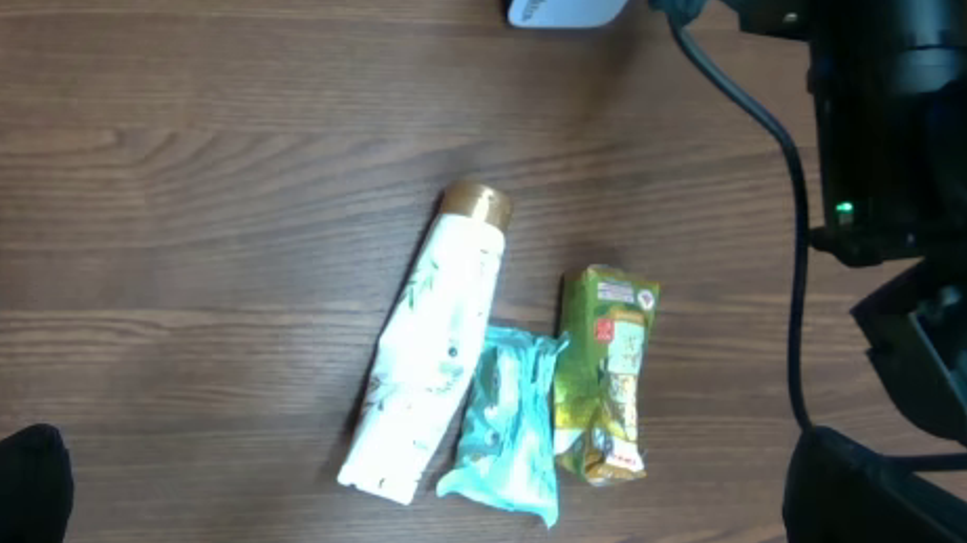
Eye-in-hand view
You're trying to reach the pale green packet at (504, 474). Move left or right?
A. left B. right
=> B
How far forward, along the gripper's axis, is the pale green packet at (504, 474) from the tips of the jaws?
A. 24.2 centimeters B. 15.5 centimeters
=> A
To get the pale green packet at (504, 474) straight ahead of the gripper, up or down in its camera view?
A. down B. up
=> A
